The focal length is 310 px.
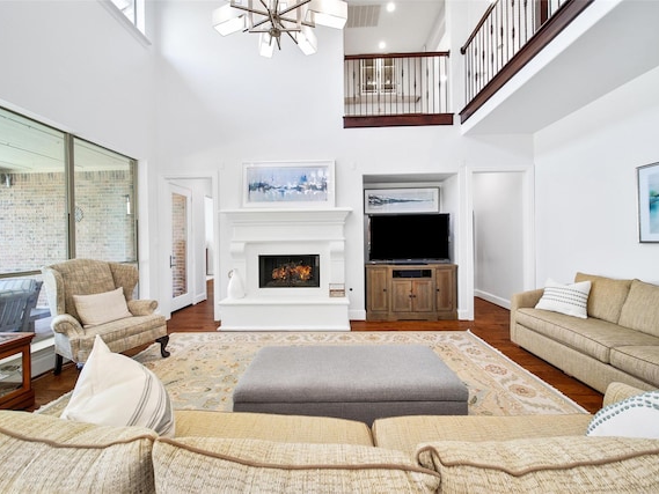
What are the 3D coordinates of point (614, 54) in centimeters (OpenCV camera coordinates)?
(230, -155, 251)

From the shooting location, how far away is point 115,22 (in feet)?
12.5

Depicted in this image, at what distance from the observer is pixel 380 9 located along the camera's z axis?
5194 millimetres

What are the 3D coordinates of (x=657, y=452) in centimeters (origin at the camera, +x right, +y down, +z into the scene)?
(60, 38, 57)

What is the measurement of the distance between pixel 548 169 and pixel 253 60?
4484mm

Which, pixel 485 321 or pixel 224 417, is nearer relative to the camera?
pixel 224 417

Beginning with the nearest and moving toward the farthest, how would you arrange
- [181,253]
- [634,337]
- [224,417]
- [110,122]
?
[224,417]
[634,337]
[110,122]
[181,253]

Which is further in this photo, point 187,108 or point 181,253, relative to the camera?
point 181,253

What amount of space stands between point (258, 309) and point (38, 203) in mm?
2546

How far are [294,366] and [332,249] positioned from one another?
8.59 feet

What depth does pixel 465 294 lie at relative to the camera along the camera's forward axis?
179 inches

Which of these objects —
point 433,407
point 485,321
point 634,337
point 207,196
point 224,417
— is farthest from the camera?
point 207,196

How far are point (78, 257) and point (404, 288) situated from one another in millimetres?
4087

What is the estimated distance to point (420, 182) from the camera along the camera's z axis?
5.22 m

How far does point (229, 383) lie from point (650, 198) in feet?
13.3

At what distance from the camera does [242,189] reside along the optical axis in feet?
15.0

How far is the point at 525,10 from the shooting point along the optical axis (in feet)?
10.4

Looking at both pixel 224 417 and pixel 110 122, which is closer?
pixel 224 417

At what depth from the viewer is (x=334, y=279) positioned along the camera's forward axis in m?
4.47

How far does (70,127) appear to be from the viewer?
10.4 feet

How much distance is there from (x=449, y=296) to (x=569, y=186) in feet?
6.63

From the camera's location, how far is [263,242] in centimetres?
453

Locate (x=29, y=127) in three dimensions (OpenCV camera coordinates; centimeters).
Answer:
(-279, -111, 286)
